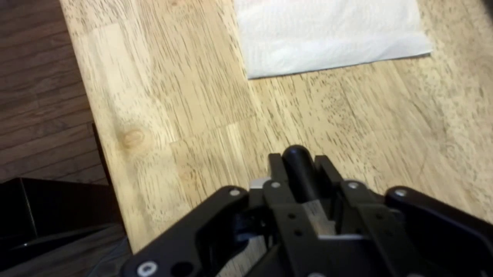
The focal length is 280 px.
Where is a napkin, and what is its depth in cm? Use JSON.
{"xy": [331, 42], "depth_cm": 20.9}
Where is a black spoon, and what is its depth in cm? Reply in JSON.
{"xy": [300, 169], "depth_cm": 15.4}
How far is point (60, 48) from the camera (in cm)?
116.2
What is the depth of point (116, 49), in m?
0.200
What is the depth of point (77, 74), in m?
1.149
